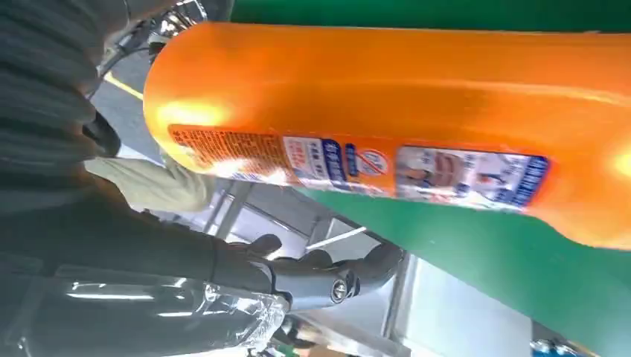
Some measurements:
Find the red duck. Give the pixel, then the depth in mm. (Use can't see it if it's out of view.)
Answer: can't see it
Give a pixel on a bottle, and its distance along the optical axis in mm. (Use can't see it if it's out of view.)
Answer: x=417, y=126, 110 mm
